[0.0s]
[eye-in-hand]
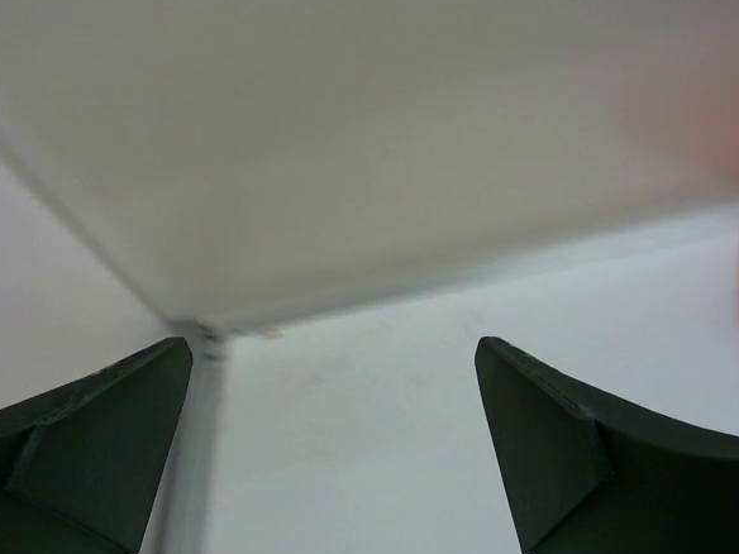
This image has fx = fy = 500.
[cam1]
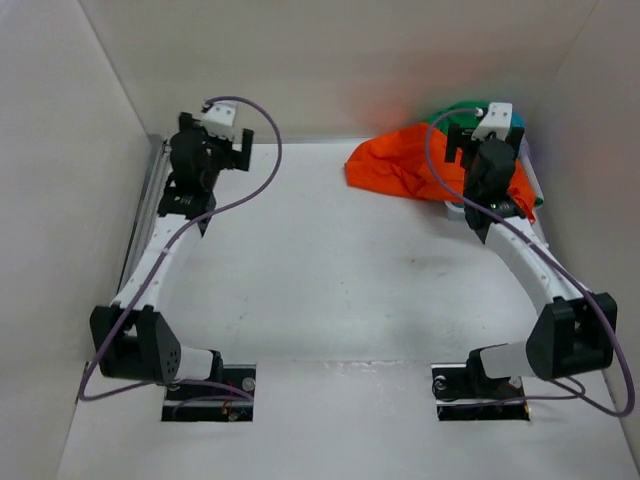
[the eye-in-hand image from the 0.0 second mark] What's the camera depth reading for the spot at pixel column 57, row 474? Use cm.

8.0 centimetres

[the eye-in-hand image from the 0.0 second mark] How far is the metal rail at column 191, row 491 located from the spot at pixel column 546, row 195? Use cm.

48.4 centimetres

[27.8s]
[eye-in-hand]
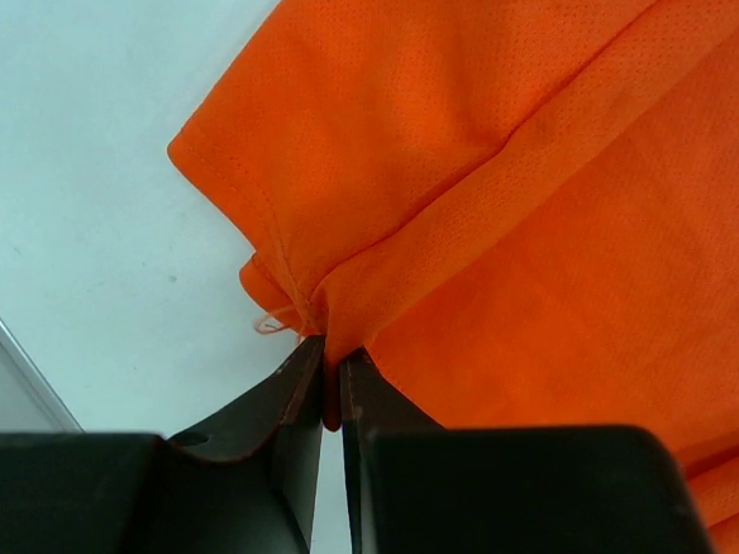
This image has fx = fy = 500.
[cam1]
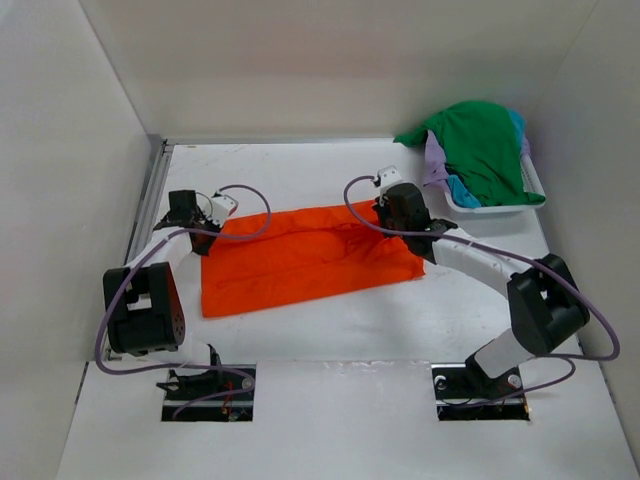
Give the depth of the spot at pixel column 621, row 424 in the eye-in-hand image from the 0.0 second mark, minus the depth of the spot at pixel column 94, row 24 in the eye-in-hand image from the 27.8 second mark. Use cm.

-8.4 centimetres

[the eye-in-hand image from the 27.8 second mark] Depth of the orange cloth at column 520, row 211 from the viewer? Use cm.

14.2 centimetres

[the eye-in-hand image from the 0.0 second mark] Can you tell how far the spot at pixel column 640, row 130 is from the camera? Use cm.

47.8 centimetres

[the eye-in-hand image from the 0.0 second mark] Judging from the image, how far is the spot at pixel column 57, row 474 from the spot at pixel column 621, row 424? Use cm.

9.5 centimetres

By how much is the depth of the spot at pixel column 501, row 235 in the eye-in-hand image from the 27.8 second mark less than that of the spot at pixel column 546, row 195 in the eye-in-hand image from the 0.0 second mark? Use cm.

38.6 centimetres

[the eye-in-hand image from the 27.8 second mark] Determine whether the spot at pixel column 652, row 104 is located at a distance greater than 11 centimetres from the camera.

Yes

